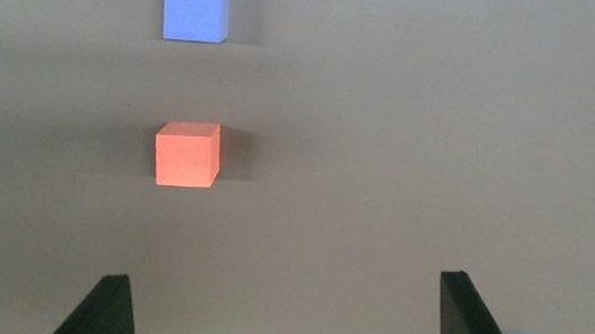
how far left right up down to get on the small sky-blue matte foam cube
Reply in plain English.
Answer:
11.6 cm to the left and 10.1 cm up, then it's aligned.
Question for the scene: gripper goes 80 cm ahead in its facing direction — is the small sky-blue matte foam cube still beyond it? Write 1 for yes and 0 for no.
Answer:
0
